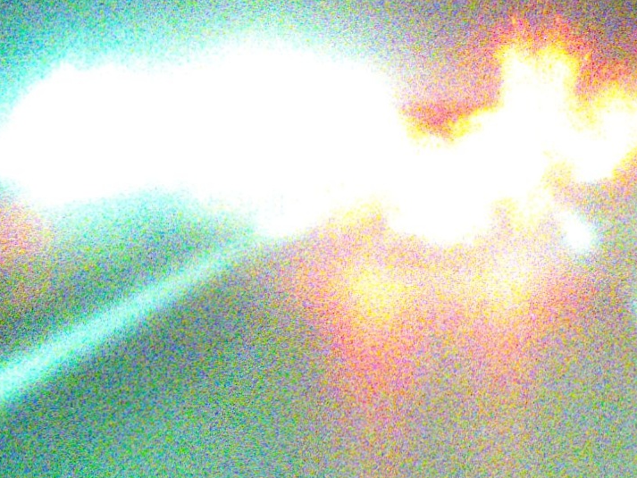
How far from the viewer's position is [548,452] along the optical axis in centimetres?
1361

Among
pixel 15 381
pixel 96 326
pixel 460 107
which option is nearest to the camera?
pixel 15 381

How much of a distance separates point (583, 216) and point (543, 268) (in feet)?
2.05

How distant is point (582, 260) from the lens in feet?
95.2

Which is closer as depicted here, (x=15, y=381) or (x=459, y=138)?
(x=15, y=381)

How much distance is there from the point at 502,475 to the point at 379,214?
53.3 ft

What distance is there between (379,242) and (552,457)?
15559 mm

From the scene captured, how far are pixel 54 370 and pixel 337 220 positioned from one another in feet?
37.1

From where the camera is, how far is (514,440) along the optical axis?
14144 millimetres

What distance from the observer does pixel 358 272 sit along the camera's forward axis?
2917 cm

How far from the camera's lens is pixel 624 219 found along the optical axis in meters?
29.0

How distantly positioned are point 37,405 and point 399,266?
12751 millimetres

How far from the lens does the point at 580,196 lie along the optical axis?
2919 cm

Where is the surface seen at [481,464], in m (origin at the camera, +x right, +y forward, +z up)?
(0.72, 13.49, -0.98)

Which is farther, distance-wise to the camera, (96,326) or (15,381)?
(96,326)

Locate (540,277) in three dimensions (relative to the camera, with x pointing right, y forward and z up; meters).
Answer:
(2.11, 29.16, -0.37)

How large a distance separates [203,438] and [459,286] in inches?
586

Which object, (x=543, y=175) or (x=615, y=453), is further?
(x=543, y=175)

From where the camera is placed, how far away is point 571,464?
1340cm

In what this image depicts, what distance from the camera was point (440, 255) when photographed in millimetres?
29040

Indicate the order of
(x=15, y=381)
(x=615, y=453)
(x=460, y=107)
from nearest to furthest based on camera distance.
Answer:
(x=615, y=453) < (x=15, y=381) < (x=460, y=107)

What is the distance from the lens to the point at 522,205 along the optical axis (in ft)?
95.5

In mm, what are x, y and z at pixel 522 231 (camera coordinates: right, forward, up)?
(1937, 29070, 64)
